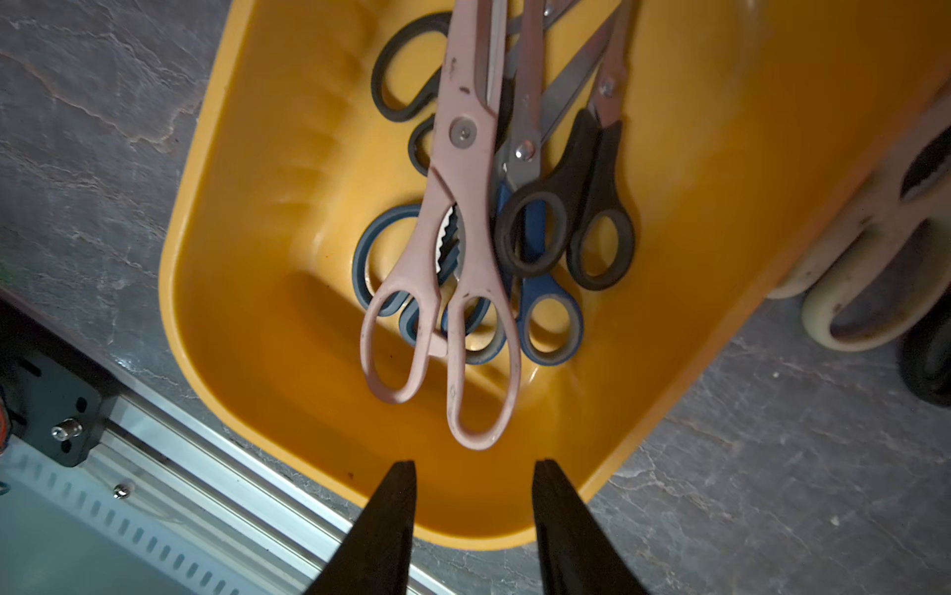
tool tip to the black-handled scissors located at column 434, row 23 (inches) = 6
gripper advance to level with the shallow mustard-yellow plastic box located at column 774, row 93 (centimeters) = 7
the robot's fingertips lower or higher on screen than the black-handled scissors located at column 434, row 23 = lower
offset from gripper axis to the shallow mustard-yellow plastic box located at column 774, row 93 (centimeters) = right 11, up 9
